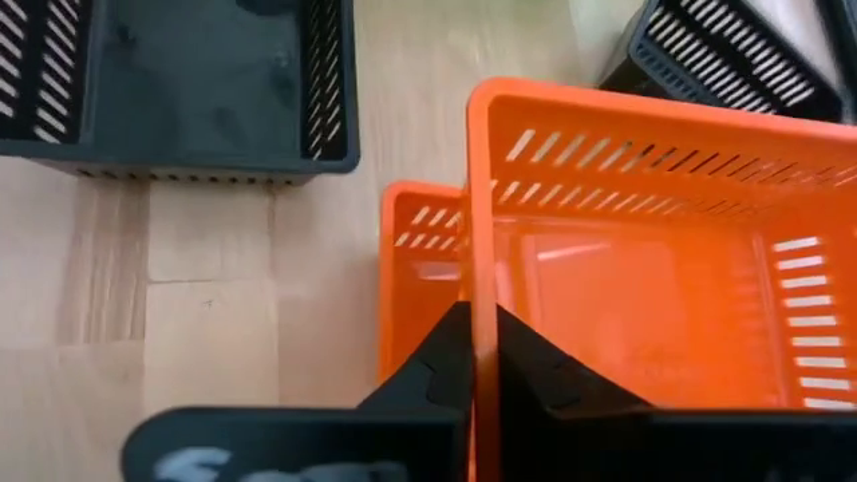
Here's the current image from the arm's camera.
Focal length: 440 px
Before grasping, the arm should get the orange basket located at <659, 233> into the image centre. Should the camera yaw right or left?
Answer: right
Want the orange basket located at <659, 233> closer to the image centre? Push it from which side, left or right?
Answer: right
